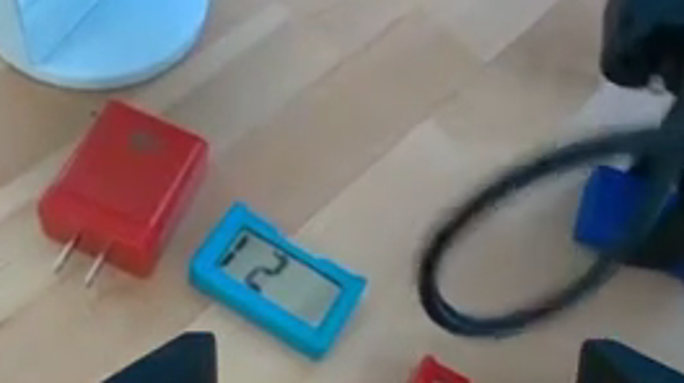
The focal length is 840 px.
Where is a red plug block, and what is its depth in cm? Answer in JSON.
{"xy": [123, 185], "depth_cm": 32.0}
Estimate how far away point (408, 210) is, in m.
0.368
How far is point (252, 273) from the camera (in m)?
0.329
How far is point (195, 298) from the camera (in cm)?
33.3
